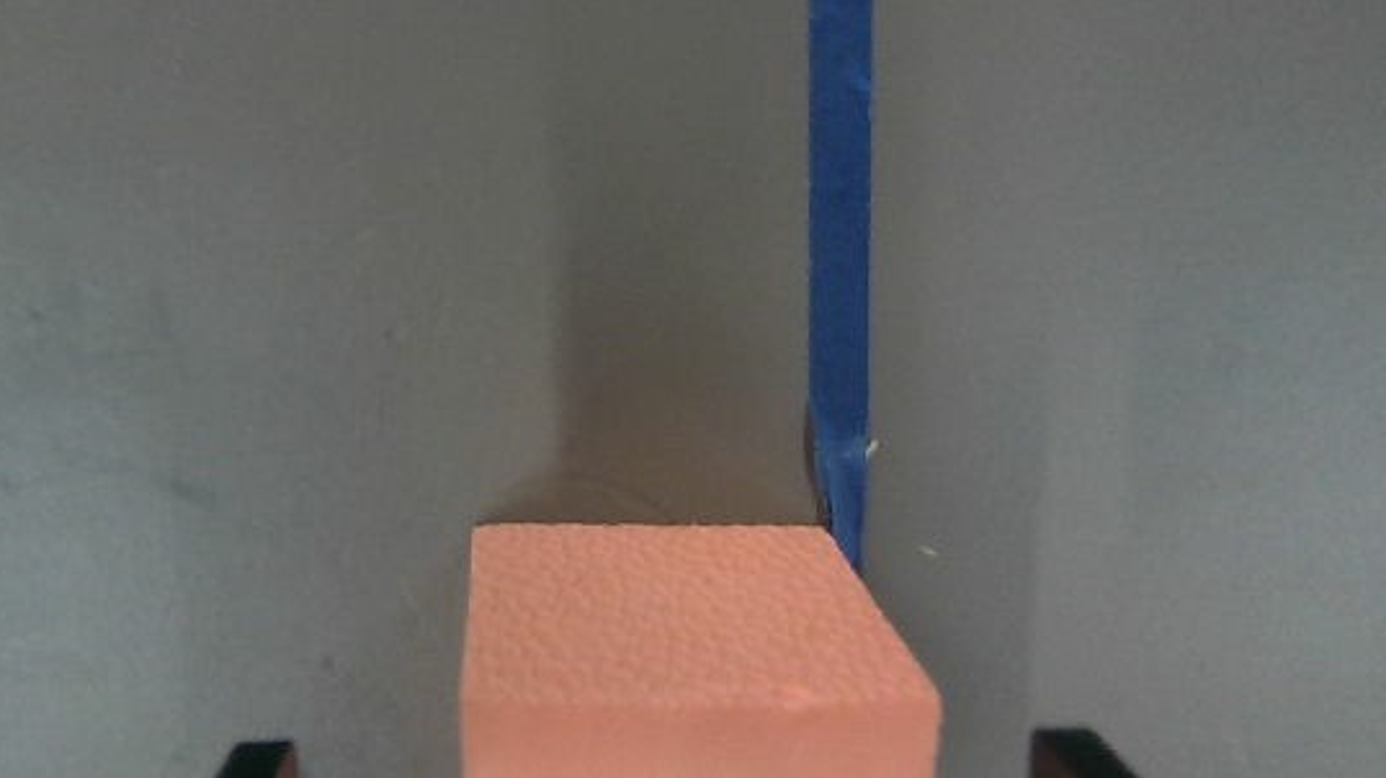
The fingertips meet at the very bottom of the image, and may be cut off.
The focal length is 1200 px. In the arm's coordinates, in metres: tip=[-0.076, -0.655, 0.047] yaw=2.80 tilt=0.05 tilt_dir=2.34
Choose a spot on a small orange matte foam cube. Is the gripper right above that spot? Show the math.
Small orange matte foam cube: pixel (702, 720)
Going straight down, the gripper lands at: (656, 761)
Gap right in the image ≈ 0.004 m
Gap up in the image ≈ 0.013 m
Image right, in the arm's axes = (cos(yaw), sin(yaw)) = (cos(2.80), sin(2.80)) = (-0.942, 0.335)
Image up, in the arm's axes = (-sin(yaw), cos(yaw)) = (-0.335, -0.942)
Move = gap right × image right + gap up × image up = 0.004 × (-0.942, 0.335) + 0.013 × (-0.335, -0.942) = (-0.008, -0.011) m
Target = tip + move = (-0.076, -0.655) + (-0.008, -0.011) = (-0.084, -0.666) m
Distance to move = √((-0.008)² + (-0.011)²) = 0.014 m
Lined up (within 0.02 m)? 0.014 < 0.02, so yes
